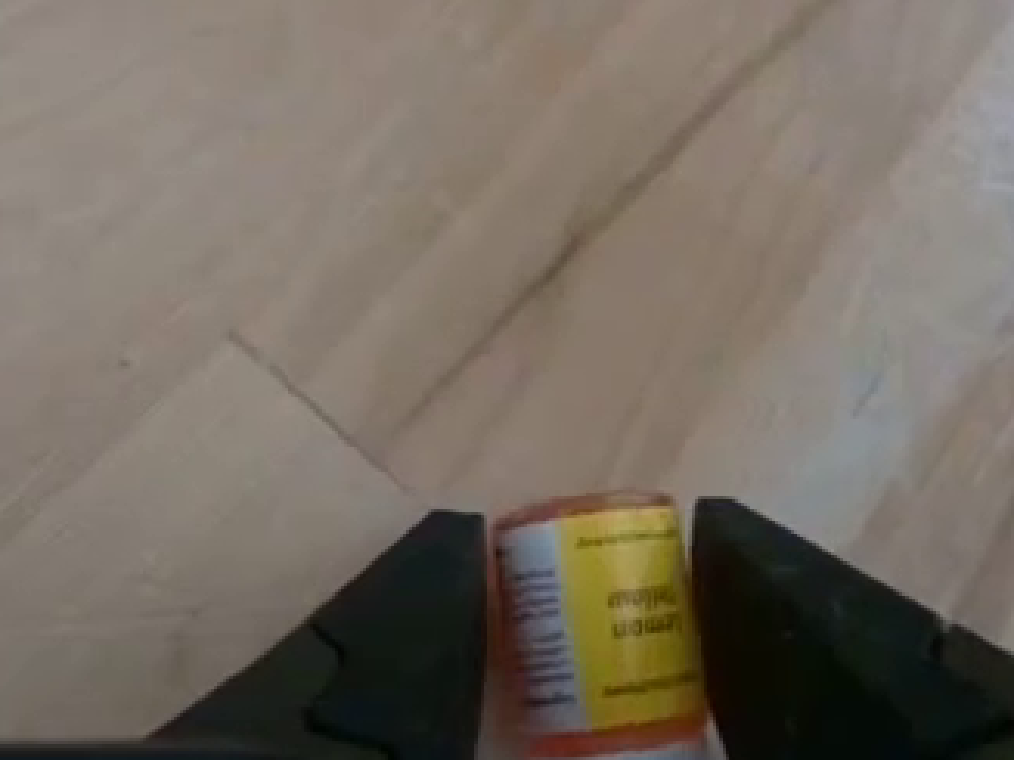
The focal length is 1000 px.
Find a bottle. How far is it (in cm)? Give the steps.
Location: (600, 643)
Edge pixels: (523, 724), (704, 698)
Apparent size = sqrt((704 - 523)^2 + (724 - 698)^2) = 183 px
Physical size ≈ 1.6 cm
Depth = focal length * physical size / apparent size = 1000 * 1.6 / 183 = 8.7 cm
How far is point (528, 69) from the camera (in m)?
0.095
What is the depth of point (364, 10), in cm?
9.1
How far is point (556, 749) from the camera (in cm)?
8.4
